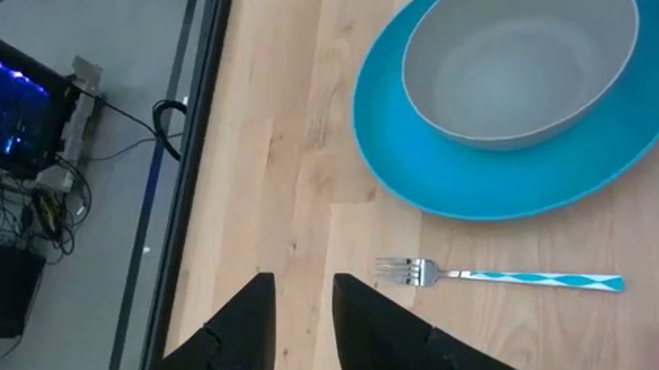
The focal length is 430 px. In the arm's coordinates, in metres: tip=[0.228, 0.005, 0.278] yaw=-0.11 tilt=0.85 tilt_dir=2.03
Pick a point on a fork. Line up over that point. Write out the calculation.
Fork: pixel (416, 272)
Spot straight below the gripper: (468, 344)
Offset right in the picture ≈ -0.034 m
Offset up in the picture ≈ 0.064 m
Picture right, in the arm's axes = (cos(yaw), sin(yaw)) = (cos(-0.11), sin(-0.11)) = (0.994, -0.110)
Picture up, in the arm's axes = (-sin(yaw), cos(yaw)) = (0.110, 0.994)
Move = offset right × picture right + offset up × picture up = -0.034 × (0.994, -0.110) + 0.064 × (0.110, 0.994) = (-0.027, 0.067) m
Target = tip + move = (0.228, 0.005) + (-0.027, 0.067) = (0.201, 0.072) m
Length of the move = √((-0.027)² + 0.067²) = 0.072 m
Lined up before moving (within 0.02 m)? 0.072 ≥ 0.02, so no
